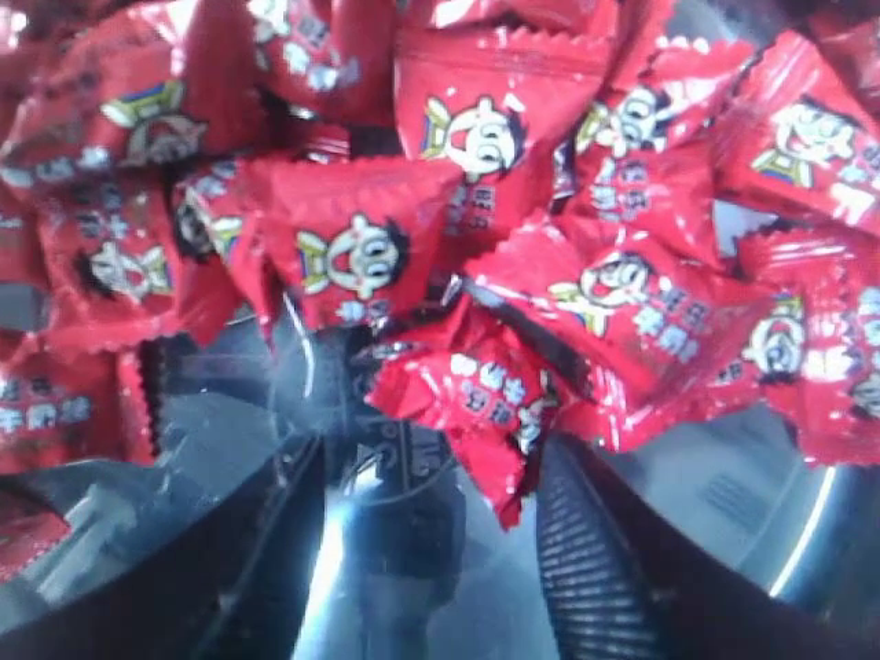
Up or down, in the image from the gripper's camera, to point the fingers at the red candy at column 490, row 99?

up

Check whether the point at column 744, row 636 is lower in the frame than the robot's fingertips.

yes

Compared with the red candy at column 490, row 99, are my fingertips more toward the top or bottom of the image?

bottom

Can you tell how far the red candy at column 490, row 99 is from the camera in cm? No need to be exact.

10

